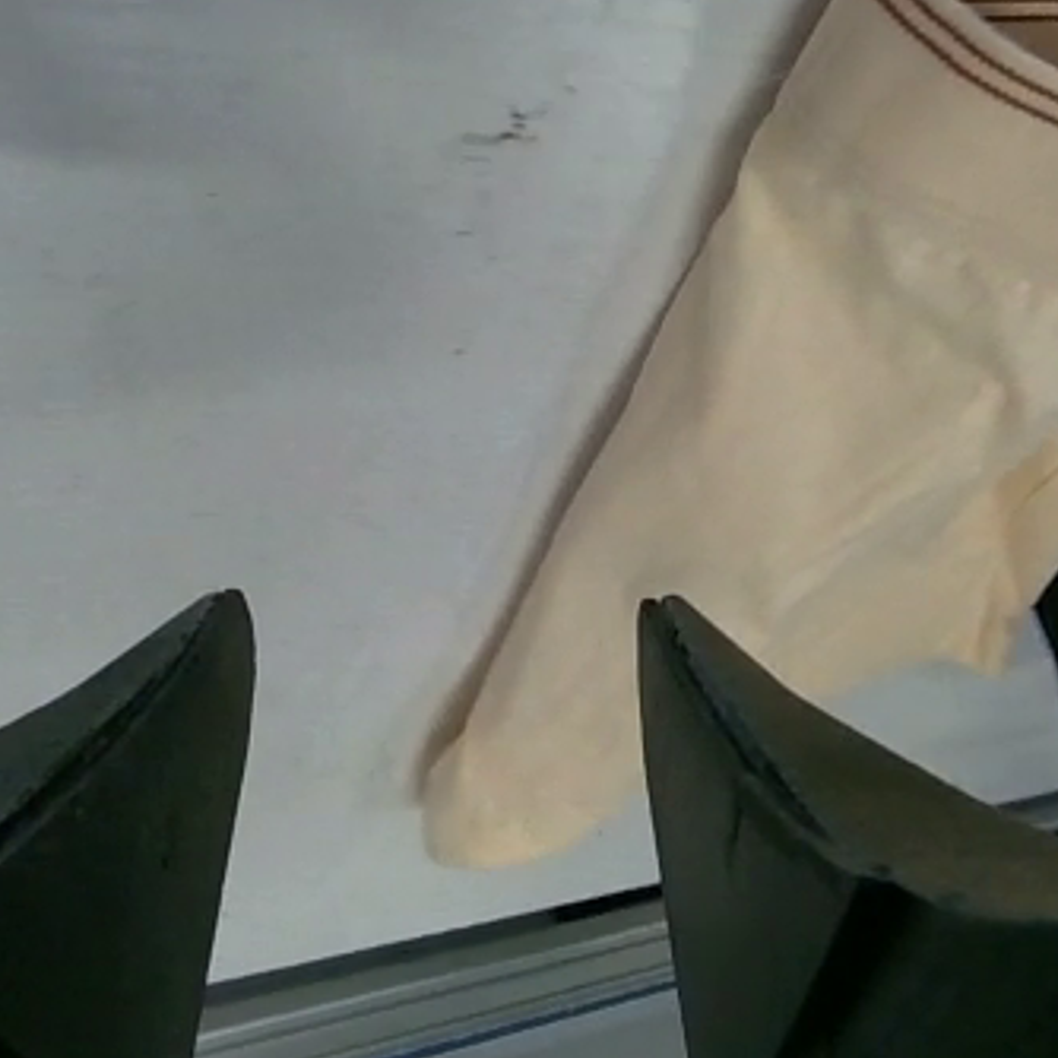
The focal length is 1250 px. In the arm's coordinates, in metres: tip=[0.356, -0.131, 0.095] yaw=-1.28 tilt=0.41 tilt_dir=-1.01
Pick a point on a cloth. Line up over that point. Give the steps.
Cloth: pixel (1027, 144)
Going straight down, the gripper lands at: (273, 253)
Error right in the picture ≈ 0.115 m
Error up in the picture ≈ 0.016 m
Picture right, in the arm's axes = (cos(yaw), sin(yaw)) = (cos(-1.28), sin(-1.28)) = (0.287, -0.958)
Picture up, in the arm's axes = (-sin(yaw), cos(yaw)) = (0.958, 0.287)
Move = error right · picture right + error up · picture up = 0.115 · (0.287, -0.958) + 0.016 · (0.958, 0.287) = (0.048, -0.106) m
New position = tip + move = (0.356, -0.131) + (0.048, -0.106) = (0.404, -0.237) m
Length of the move = √(0.048² + (-0.106)²) = 0.116 m
Already lined up (within 0.02 m)? 0.116 ≥ 0.02, so no
